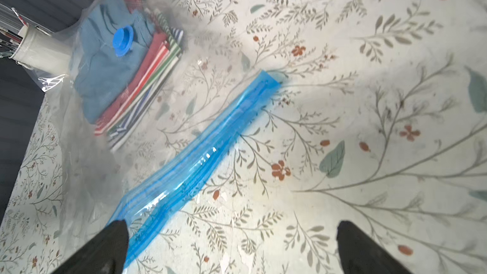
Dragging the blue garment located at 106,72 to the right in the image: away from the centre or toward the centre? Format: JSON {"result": "toward the centre"}
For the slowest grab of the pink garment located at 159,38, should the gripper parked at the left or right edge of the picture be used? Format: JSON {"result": "right"}
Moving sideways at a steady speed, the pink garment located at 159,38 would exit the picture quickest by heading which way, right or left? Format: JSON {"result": "left"}
